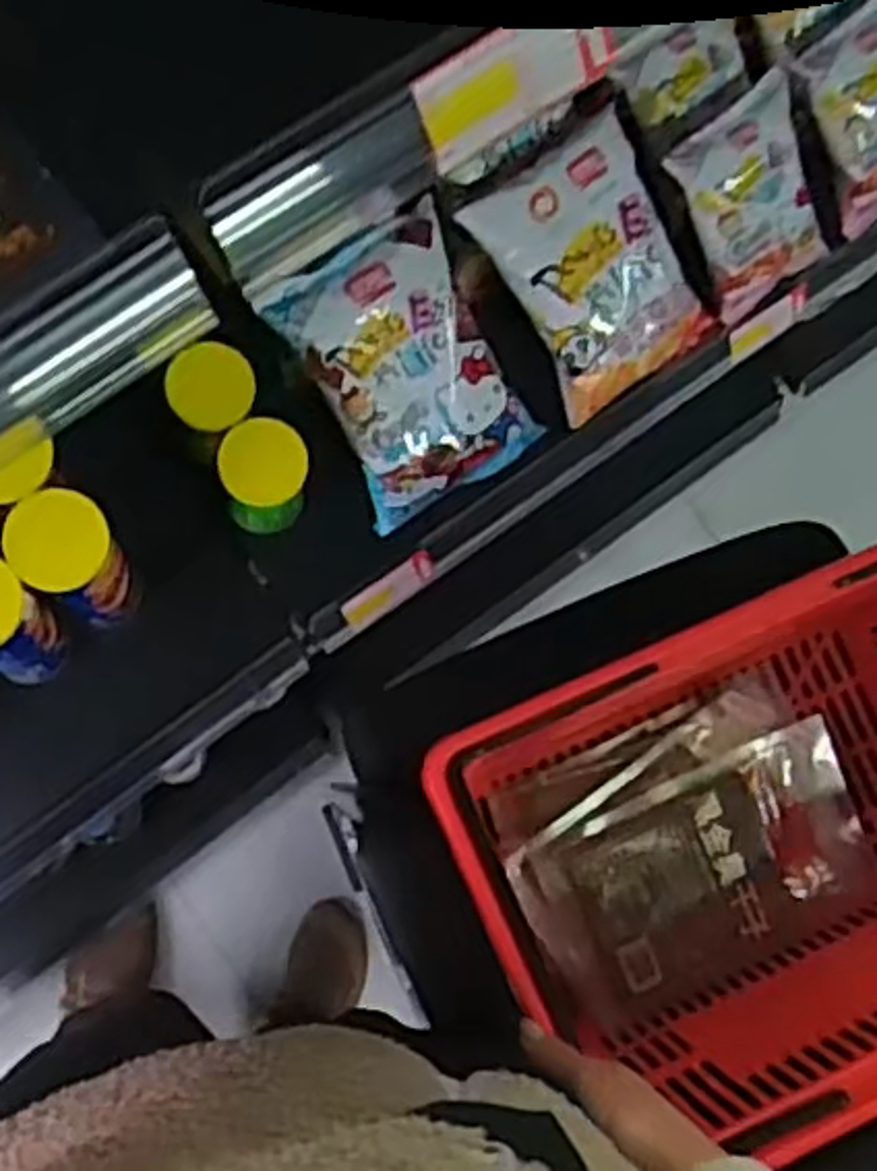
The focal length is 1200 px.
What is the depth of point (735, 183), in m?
1.04
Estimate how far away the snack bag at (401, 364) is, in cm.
100.4
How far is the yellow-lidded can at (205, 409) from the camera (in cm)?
98.3
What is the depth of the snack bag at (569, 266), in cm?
103.5
